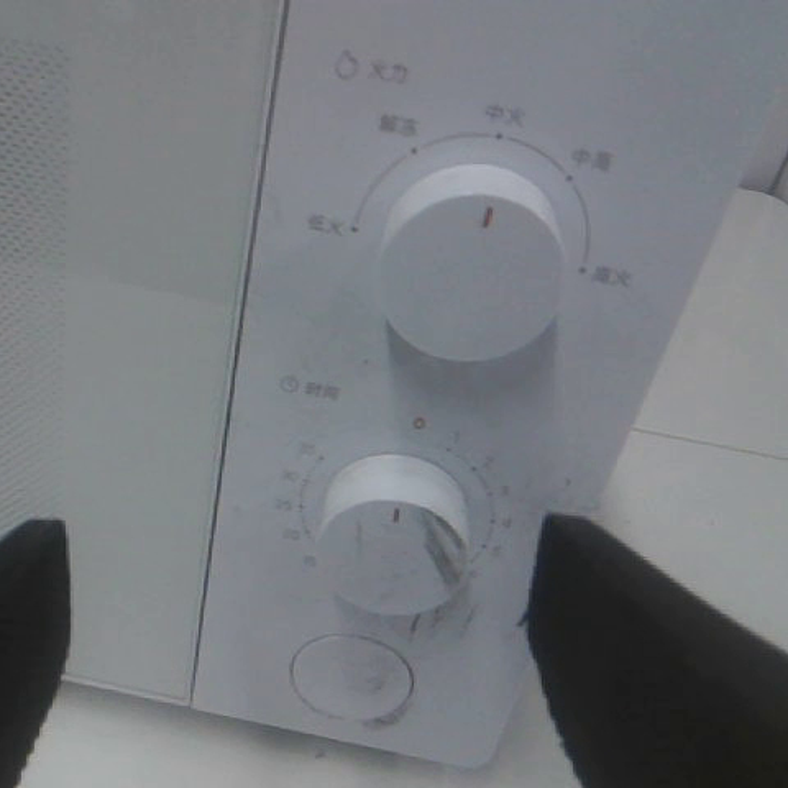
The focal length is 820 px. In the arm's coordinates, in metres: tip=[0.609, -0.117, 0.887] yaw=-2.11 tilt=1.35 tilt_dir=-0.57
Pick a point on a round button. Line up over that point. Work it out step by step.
Round button: at (350, 675)
Where the gripper would land: below the picture
Gap right in the picture ≈ 0.036 m
Gap up in the picture ≈ 0.068 m
Picture right, in the arm's axes = (cos(yaw), sin(yaw)) = (cos(-2.11), sin(-2.11)) = (-0.513, -0.858)
Picture up, in the arm's axes = (-sin(yaw), cos(yaw)) = (0.858, -0.513)
Move = gap right × picture right + gap up × picture up = 0.036 × (-0.513, -0.858) + 0.068 × (0.858, -0.513) = (0.040, -0.066) m
New position = tip + move = (0.609, -0.117) + (0.040, -0.066) = (0.649, -0.183) m
Distance to move = √(0.040² + (-0.066)²) = 0.077 m
Lined up before moving (within 0.02 m)? 0.077 ≥ 0.02, so no
